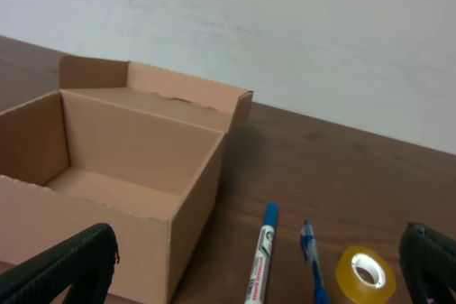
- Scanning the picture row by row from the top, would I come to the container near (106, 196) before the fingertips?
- Yes.
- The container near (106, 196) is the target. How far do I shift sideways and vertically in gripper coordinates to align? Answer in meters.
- It's 0.168 meters left and 0.121 meters down.
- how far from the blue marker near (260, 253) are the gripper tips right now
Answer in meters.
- It's 0.203 meters.
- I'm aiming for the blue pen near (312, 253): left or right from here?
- Right, no doubt.
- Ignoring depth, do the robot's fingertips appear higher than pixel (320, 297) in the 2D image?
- Yes.
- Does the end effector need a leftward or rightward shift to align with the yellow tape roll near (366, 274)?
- Right for the yellow tape roll near (366, 274).
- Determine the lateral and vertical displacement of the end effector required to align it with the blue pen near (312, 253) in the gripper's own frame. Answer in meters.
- Go 0.058 meters right and 0.165 meters down.
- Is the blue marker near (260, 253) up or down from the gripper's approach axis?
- It's down.
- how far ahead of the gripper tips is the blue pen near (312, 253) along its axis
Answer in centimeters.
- 15.8 centimeters more.
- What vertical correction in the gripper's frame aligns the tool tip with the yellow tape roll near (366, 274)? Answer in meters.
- It's 0.174 meters down in the gripper's frame.
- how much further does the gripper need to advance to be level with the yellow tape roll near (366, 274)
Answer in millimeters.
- Around 139 millimeters to go.
